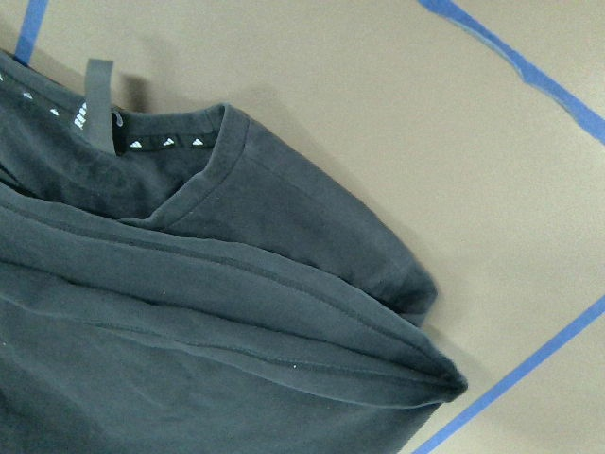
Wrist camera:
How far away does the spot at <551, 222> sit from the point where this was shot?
Maybe 10.6 in.

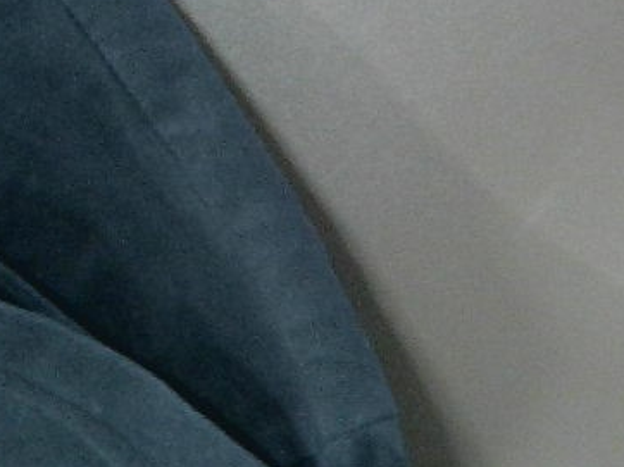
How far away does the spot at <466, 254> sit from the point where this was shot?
Maybe 7.0 in.

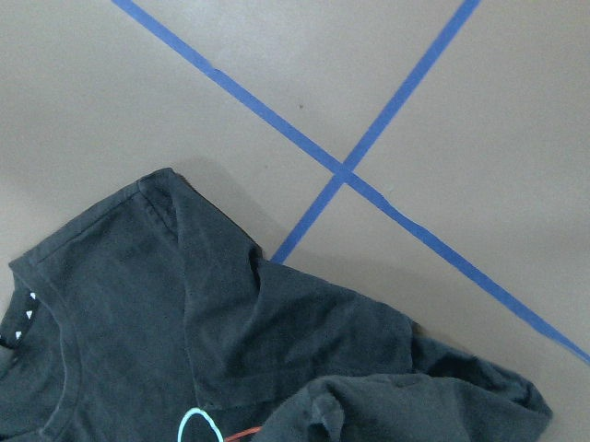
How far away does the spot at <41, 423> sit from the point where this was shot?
Maybe 15.8 in.

